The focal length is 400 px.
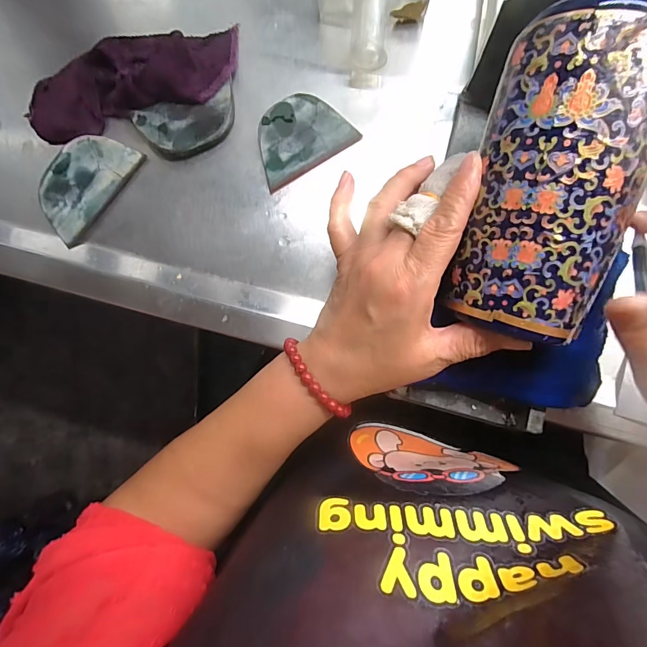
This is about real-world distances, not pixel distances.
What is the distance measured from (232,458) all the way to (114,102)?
30.3cm

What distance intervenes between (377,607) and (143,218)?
12.66 inches

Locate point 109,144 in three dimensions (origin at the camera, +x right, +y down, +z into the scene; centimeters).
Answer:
(-17.9, -15.0, 33.1)

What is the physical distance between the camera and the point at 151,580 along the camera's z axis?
0.677ft

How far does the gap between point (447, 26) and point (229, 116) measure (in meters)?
0.20

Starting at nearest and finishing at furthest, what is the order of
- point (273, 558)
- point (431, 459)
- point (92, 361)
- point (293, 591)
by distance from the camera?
point (293, 591) < point (273, 558) < point (431, 459) < point (92, 361)

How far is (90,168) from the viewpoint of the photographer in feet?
1.08

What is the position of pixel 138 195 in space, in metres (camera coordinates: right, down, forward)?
(-0.158, -0.109, 0.337)

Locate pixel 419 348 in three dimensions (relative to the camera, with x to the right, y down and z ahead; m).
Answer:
(0.055, 0.014, 0.224)

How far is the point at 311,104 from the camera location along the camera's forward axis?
1.049 ft

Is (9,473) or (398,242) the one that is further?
(9,473)

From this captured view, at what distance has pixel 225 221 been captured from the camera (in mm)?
327

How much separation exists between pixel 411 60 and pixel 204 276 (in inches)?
9.91

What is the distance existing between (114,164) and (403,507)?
1.117ft

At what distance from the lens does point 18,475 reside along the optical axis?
0.95 m

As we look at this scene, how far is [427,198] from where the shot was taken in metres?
0.23

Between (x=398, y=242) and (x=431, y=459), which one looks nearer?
(x=398, y=242)

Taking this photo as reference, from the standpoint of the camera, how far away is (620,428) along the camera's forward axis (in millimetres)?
292

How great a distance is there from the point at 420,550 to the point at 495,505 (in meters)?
0.06

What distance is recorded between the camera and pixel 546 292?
0.648ft

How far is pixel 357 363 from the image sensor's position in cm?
23.0

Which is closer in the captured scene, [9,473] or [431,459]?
[431,459]

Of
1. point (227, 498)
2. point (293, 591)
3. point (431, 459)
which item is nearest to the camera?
point (293, 591)
